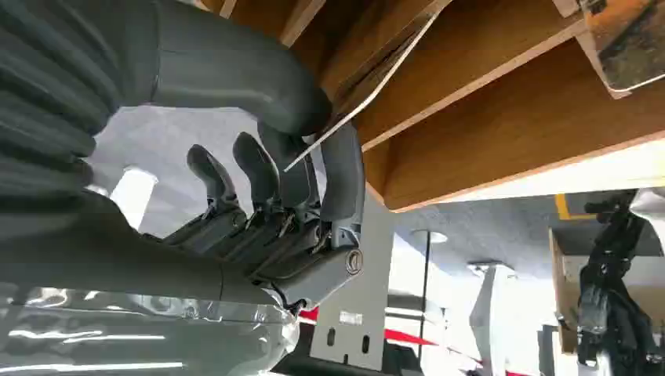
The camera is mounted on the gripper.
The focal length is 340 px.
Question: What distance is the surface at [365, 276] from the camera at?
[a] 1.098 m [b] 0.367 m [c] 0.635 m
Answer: [a]

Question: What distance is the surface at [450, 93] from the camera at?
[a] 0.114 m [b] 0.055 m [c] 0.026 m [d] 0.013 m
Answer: [a]

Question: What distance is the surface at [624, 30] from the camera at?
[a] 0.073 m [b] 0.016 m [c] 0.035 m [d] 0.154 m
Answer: [a]

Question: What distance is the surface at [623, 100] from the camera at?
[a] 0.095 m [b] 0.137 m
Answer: [a]

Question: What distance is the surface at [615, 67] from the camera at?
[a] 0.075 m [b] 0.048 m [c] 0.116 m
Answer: [a]

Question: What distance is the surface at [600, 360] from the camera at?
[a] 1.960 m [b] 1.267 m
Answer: [b]

